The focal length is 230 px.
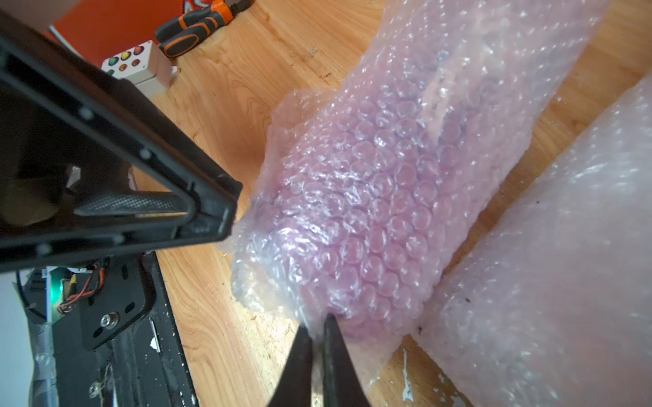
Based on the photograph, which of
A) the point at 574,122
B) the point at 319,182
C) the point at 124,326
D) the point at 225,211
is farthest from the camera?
the point at 124,326

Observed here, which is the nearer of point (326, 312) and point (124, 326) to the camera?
point (326, 312)

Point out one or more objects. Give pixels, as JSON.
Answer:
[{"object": "bubble wrap", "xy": [370, 211]}]

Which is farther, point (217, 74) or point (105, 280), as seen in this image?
point (217, 74)

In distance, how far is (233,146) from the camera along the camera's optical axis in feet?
0.878

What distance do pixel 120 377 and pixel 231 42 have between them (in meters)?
0.396

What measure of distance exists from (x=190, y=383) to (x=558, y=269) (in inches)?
10.17

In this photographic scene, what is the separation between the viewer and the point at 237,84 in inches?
12.05

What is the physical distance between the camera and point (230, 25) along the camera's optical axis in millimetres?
358

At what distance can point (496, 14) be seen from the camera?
0.116 m

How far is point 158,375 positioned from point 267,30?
40.2 cm

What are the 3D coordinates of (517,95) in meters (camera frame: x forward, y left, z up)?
(0.118, -0.102, 0.050)

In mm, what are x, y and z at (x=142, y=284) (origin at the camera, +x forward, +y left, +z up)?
(221, 172, -77)

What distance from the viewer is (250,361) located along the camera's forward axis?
183mm

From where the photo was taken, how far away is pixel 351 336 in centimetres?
10.5

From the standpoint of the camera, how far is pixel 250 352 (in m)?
0.185

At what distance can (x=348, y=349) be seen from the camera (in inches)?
4.16

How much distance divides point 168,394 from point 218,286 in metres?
0.085
